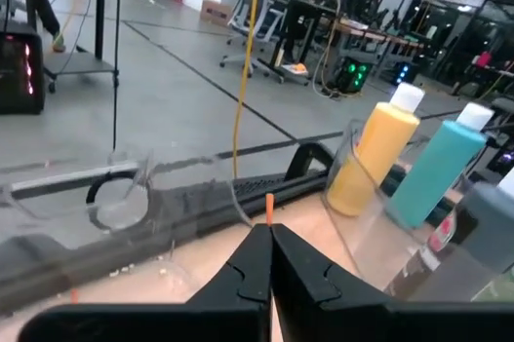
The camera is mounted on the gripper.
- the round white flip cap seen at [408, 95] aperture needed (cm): 2.7
